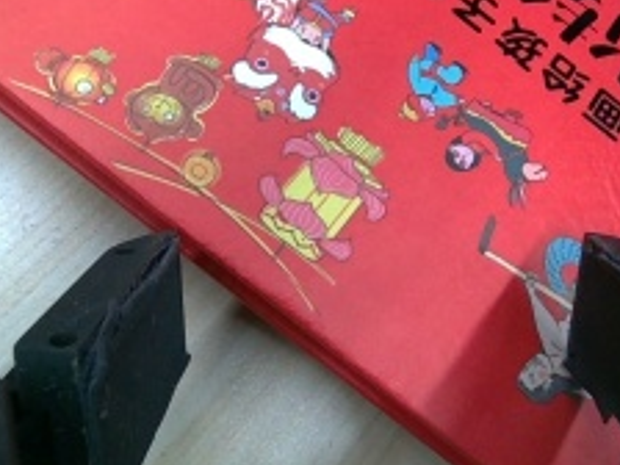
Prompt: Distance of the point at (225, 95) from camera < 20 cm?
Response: Yep.

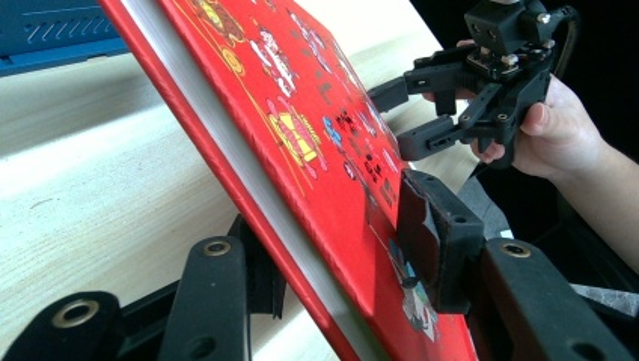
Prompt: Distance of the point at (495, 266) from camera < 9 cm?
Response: Yep.

